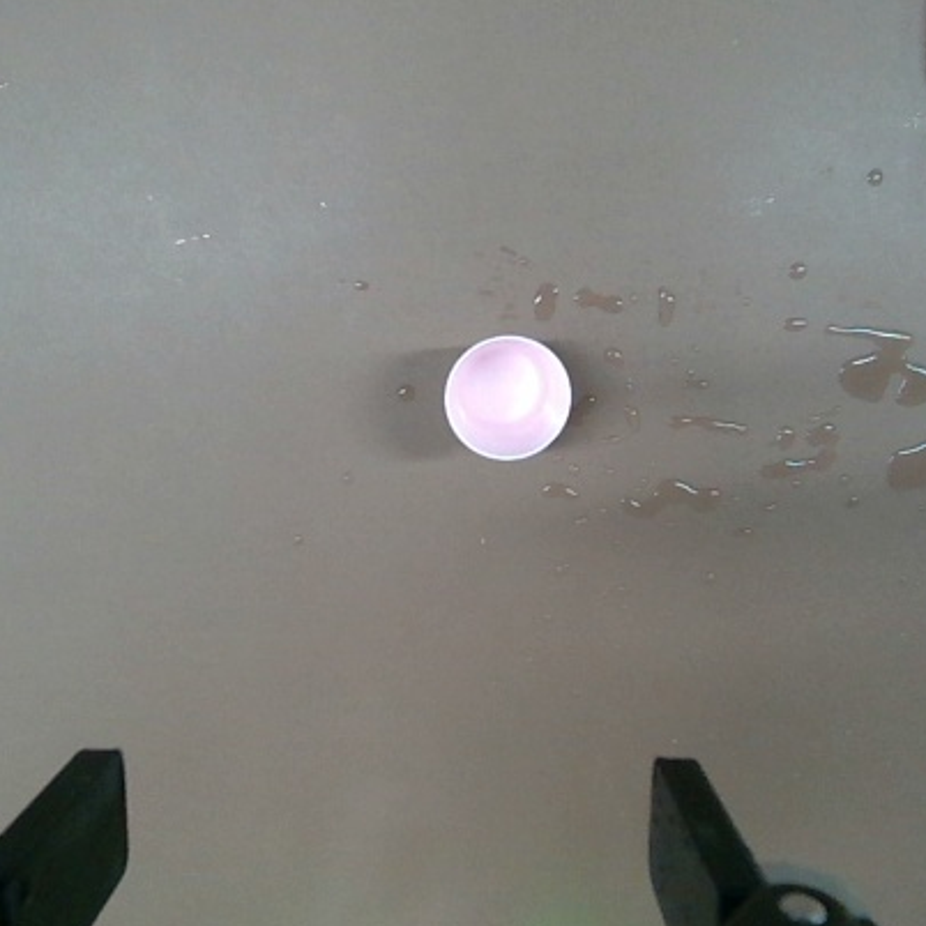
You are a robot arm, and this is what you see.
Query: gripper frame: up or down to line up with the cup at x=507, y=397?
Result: up
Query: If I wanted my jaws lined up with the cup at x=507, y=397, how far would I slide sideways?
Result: 2.0 inches right
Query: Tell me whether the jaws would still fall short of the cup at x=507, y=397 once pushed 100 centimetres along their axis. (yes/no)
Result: no
